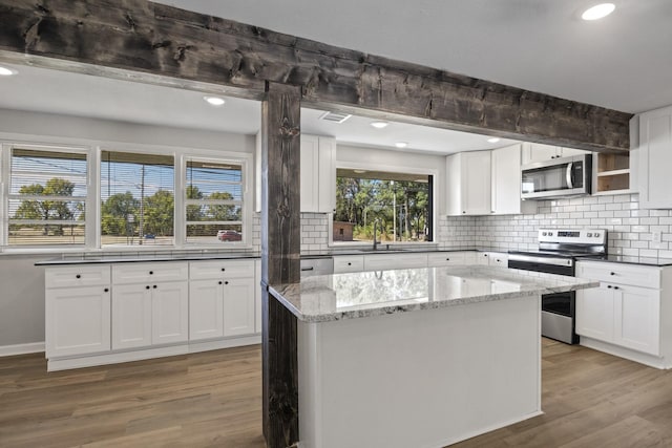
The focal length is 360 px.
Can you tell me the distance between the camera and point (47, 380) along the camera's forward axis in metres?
2.95

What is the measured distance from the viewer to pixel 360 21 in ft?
6.25

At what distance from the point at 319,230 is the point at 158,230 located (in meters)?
1.88

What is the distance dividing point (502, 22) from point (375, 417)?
7.13 ft

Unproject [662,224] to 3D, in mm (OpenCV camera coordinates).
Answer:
(3205, 0, 3541)

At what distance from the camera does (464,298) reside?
1.73m

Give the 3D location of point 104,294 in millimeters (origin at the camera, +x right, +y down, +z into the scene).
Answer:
(-2105, 640, 3275)

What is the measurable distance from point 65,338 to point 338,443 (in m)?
2.76

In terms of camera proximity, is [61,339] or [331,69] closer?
[331,69]

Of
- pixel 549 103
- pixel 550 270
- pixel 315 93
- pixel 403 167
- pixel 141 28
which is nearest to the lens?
pixel 141 28

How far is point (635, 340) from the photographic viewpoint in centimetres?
329

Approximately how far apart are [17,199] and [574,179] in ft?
19.1

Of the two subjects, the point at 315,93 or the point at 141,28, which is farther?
the point at 315,93

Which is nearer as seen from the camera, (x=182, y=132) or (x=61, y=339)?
(x=61, y=339)

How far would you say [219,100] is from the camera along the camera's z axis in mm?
3080

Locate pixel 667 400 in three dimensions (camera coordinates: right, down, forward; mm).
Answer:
(2387, 1271, 2596)

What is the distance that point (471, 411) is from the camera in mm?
2127

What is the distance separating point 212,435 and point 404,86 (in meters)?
2.53

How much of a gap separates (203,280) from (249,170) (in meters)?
1.44

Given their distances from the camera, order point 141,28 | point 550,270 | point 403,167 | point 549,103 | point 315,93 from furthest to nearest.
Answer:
point 403,167
point 550,270
point 549,103
point 315,93
point 141,28

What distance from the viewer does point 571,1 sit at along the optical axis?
1740mm

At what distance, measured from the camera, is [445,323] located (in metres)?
2.05

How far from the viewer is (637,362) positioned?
331 centimetres
